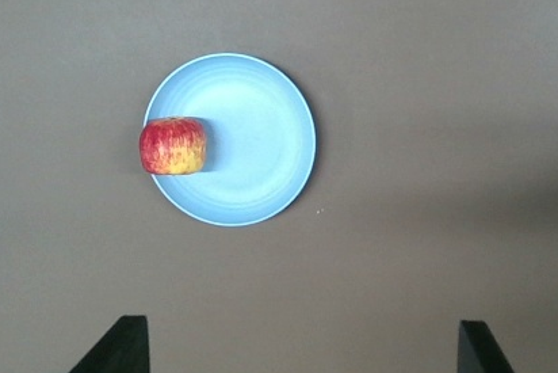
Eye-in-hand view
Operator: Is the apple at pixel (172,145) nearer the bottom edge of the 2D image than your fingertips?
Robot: No
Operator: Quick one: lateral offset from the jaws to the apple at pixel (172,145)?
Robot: Left: 0.166 metres
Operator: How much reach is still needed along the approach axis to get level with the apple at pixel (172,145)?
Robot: ~0.398 metres
